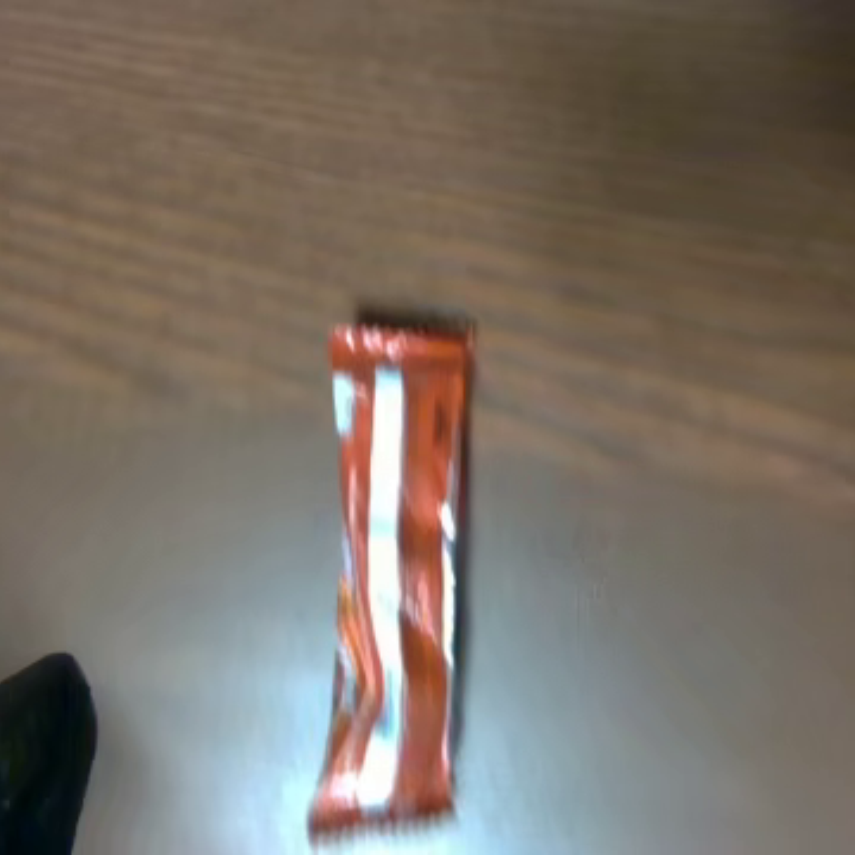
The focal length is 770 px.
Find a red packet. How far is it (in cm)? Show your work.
Location: (400, 364)
Endpoints: (343, 577), (455, 582)
Span in the image = √((455 - 343)² + (582 - 577)²) = 112 px
Real span ≈ 3.9 cm
Distance from the camera = focal length · real span / span in the image = 770 · 3.9 / 112 = 26.8 cm
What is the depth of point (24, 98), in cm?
29.4
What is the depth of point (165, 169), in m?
0.289
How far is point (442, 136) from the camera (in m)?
0.280
